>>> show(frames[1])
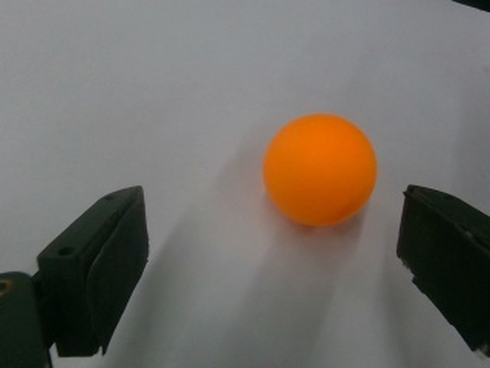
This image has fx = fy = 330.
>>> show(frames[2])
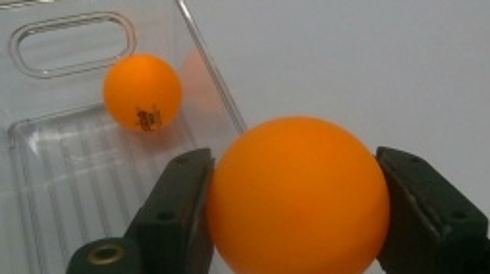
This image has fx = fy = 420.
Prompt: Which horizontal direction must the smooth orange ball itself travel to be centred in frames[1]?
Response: left

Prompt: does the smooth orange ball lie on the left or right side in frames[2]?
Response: left

